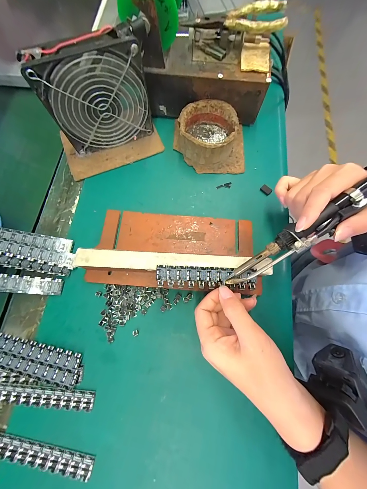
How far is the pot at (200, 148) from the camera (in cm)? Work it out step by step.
Edge pixels: (209, 99), (209, 173)
Real span ≈ 11.0 cm
Span in pixels = 173 − 99 = 74 px
Focal length ≈ 200 px
Depth = focal length × real span / span in pixels = 200 × 11.0 / 74 = 29.7 cm
